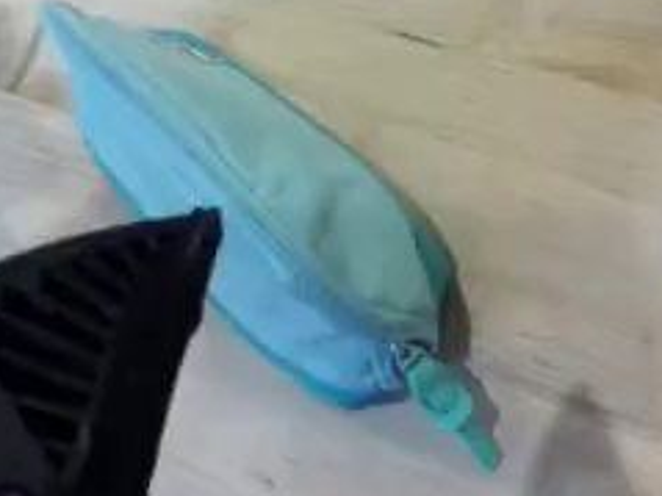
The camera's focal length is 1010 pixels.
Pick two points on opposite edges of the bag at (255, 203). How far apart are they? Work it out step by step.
Actual size ≈ 25.8 cm
Edges: (42, 8), (494, 422)
Size in pixels = √((494 - 42)² + (422 - 8)²) = 613 px
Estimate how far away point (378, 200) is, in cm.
41.0
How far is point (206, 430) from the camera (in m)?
0.446
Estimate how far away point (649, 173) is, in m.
0.431
